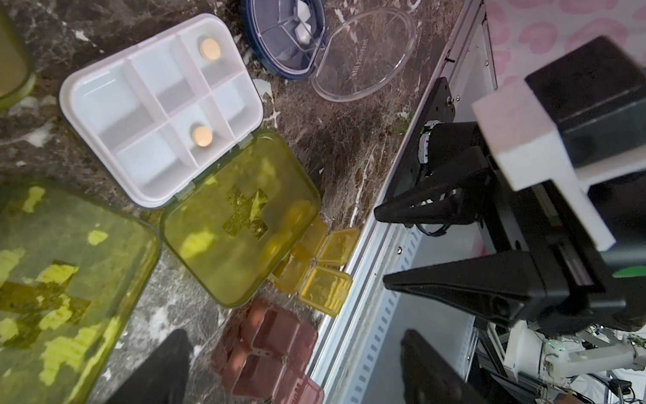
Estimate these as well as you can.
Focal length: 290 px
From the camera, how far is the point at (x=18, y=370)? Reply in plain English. I'd say 0.119 m.
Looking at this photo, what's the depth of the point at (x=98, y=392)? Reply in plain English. Around 0.146 m.
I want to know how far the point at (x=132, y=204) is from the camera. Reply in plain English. That's 0.144 m.
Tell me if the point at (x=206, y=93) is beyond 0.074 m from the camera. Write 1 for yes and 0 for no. 1
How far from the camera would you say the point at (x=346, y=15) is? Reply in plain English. Estimated at 0.254 m.
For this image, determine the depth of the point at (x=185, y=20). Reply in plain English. I'd estimate 0.151 m.
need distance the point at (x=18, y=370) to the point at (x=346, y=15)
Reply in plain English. It comes to 0.308 m.
